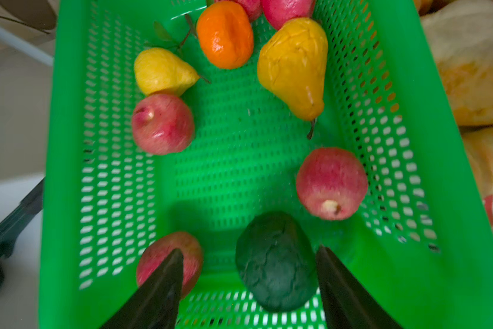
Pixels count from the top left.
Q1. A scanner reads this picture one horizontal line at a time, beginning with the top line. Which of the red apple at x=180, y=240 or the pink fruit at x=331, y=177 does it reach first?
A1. the pink fruit

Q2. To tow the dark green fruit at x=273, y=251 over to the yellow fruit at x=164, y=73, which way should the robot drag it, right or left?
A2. left

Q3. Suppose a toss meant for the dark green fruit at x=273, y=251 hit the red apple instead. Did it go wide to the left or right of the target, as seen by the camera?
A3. left

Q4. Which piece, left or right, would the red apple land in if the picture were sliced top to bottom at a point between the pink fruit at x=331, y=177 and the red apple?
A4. left

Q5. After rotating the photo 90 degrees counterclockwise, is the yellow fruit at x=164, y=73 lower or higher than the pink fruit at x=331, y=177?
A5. lower

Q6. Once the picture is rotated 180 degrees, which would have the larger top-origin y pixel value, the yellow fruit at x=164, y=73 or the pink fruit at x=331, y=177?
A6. the yellow fruit

